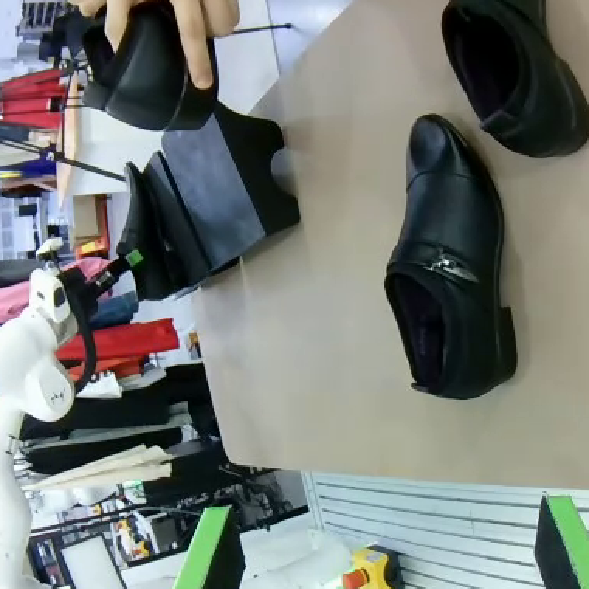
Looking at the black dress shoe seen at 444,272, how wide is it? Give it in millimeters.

103

